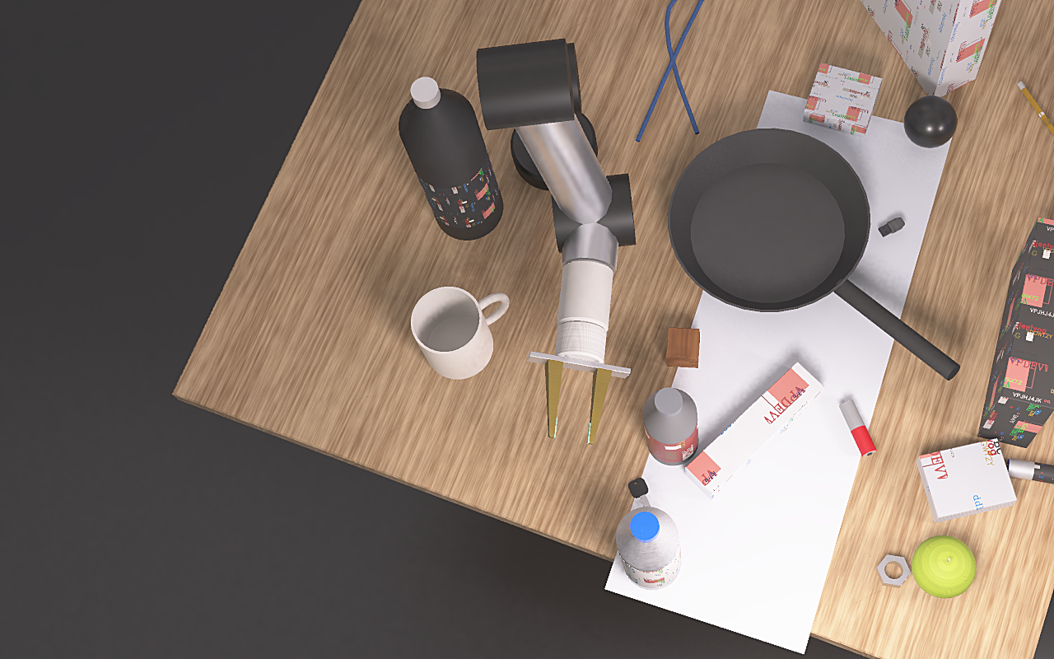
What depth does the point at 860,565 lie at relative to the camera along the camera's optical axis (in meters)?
1.704

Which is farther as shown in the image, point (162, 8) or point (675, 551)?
point (162, 8)

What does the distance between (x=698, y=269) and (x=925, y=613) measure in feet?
1.565

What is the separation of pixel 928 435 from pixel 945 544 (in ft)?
0.497

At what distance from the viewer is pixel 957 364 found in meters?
1.694

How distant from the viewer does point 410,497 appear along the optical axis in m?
2.713

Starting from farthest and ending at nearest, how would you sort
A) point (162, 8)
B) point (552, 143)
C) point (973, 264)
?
point (162, 8) → point (973, 264) → point (552, 143)

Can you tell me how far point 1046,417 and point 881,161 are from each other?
1.347 ft

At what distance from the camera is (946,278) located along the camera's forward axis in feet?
5.923

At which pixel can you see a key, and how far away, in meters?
(639, 490), 1.759 meters

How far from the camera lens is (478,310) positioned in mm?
1789

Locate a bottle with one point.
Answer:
(649, 548)

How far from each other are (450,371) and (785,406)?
1.302ft

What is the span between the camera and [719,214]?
186.3 centimetres

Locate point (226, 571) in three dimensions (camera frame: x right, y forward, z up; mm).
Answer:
(-537, 2708, -432)

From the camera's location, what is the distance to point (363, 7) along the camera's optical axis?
6.658 feet

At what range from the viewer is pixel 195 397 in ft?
6.131

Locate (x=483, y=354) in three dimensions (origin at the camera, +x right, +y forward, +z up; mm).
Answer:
(-52, 1807, -30)
